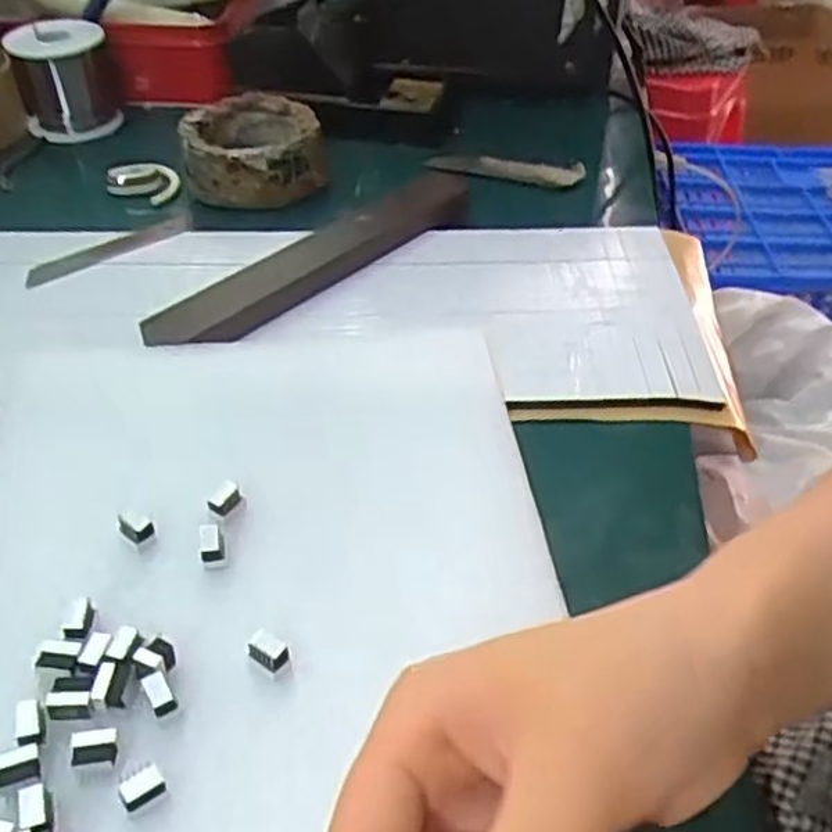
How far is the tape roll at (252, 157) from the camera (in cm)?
55.0
